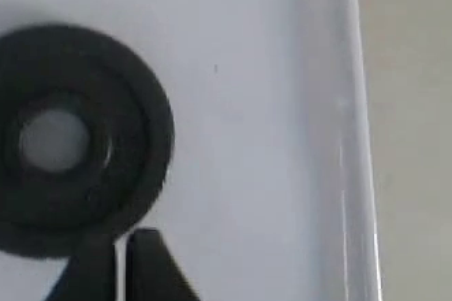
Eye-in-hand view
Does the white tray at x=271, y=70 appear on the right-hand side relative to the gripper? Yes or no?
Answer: Yes
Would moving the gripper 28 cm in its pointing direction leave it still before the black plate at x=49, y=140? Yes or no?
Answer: No
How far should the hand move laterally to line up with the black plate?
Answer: For the black plate: 2.9 cm to the left.
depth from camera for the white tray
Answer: 27.9 cm from the camera.
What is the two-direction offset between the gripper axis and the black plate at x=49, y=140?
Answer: The gripper should go 2.9 cm to the left and 3.4 cm down.
